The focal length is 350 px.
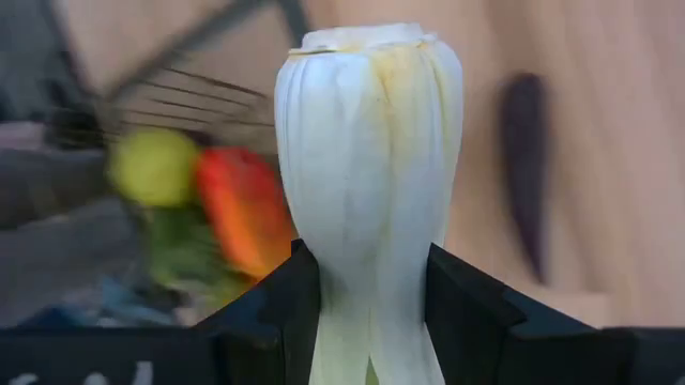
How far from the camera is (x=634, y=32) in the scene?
0.231 meters

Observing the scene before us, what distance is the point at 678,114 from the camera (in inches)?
9.13

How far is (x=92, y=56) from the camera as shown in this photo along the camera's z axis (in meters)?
0.421

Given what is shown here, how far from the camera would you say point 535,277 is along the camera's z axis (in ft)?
0.946

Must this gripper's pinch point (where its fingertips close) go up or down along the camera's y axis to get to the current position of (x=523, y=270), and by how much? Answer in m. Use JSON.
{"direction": "down", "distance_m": 0.044}

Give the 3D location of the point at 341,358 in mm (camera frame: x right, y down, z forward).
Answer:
(0, 49, 103)

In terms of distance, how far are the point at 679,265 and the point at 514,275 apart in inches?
4.29

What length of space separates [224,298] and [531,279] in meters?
0.275

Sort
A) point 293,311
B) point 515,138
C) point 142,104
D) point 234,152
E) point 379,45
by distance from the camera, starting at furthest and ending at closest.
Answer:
point 142,104
point 234,152
point 515,138
point 379,45
point 293,311

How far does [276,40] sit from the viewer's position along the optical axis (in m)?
0.326

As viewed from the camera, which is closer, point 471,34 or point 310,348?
point 310,348

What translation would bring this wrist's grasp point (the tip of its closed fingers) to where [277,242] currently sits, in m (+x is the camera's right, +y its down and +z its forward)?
(-0.061, 0.018, 0.165)

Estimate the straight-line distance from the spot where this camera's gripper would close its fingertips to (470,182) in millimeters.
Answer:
208

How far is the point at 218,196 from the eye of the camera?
273 mm

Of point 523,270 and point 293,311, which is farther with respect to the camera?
point 523,270

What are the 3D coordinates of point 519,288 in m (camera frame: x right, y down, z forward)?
(0.153, 0.079, 0.295)

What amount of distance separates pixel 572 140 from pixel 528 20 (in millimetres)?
94

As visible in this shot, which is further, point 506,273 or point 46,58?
point 46,58

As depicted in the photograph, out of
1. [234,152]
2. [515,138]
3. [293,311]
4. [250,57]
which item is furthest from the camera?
[250,57]

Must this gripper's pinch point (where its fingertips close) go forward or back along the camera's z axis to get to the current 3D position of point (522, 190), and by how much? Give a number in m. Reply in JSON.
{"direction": "forward", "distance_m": 0.148}

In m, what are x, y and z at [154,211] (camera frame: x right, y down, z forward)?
(-0.187, 0.015, 0.347)

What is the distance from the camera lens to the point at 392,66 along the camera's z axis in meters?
0.085

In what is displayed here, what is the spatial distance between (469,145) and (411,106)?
218mm

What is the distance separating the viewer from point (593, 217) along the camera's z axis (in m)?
0.263

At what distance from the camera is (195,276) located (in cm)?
32.2

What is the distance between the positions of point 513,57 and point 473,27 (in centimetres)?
3.8

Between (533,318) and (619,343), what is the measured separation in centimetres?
2.3
